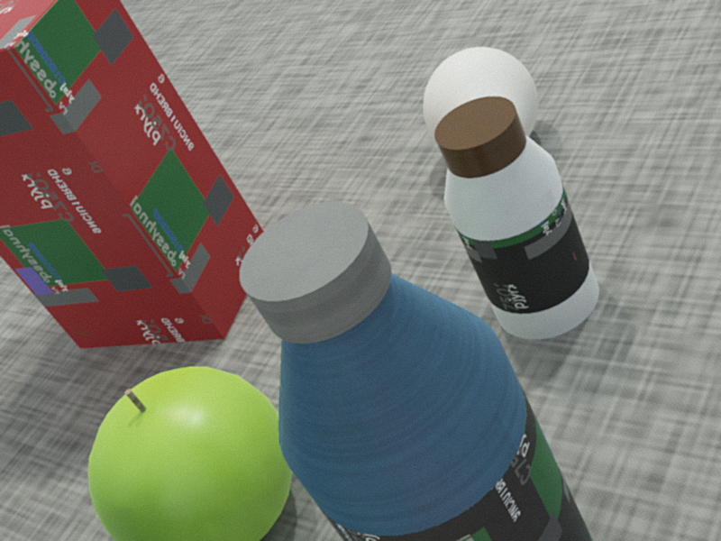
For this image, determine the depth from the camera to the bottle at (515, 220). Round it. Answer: About 34 centimetres.
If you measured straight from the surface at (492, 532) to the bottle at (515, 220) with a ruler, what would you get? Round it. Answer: About 14 centimetres.
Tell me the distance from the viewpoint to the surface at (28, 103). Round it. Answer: About 38 centimetres.
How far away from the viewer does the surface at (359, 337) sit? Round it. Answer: About 20 centimetres.
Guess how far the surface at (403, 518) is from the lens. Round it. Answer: About 22 centimetres.
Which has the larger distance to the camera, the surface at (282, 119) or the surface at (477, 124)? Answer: The surface at (282, 119).
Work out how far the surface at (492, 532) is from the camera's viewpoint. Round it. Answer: About 23 centimetres.
